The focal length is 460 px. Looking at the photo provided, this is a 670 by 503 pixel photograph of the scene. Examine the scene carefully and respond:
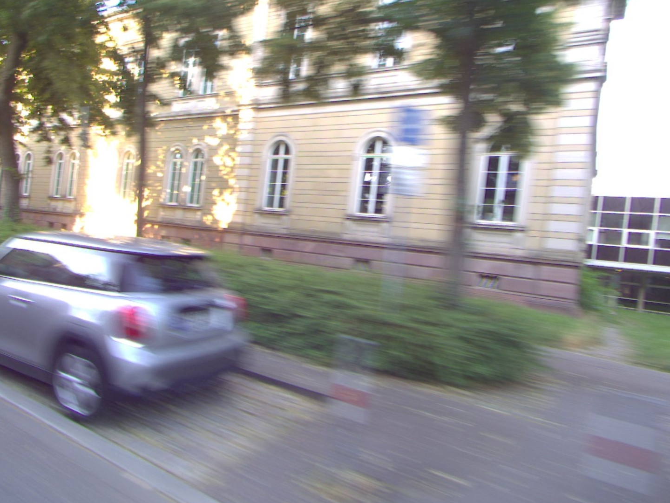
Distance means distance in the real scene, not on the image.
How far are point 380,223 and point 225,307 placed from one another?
1570cm

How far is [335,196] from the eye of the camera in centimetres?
2079

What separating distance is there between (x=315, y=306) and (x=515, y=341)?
8.41 ft

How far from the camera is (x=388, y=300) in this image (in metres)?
5.78

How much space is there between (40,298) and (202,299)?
1362mm

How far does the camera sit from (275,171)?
22.7 m

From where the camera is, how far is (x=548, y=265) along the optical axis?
16.4 m

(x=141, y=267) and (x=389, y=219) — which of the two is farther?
(x=389, y=219)

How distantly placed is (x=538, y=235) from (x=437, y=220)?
3.60 metres

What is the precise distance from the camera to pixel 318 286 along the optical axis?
21.6ft

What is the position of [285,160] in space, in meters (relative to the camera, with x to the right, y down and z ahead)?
(-2.44, -4.31, 22.50)

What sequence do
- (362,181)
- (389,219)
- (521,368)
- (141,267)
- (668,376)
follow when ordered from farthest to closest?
(362,181), (389,219), (668,376), (521,368), (141,267)

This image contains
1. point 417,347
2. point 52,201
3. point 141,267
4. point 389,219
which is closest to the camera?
point 141,267

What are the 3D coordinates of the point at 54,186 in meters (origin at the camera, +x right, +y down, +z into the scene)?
(-21.08, -4.71, 33.05)

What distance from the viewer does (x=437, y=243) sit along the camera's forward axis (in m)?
18.4

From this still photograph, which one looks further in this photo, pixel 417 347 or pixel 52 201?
pixel 52 201

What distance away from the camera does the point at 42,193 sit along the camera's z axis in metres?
33.5

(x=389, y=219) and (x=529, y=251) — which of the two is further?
(x=389, y=219)

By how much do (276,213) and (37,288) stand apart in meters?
18.3

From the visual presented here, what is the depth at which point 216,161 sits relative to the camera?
2515cm

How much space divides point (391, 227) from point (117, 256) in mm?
16279

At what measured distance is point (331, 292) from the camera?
20.6ft

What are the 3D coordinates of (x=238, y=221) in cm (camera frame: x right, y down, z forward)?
(-499, -148, 2325)
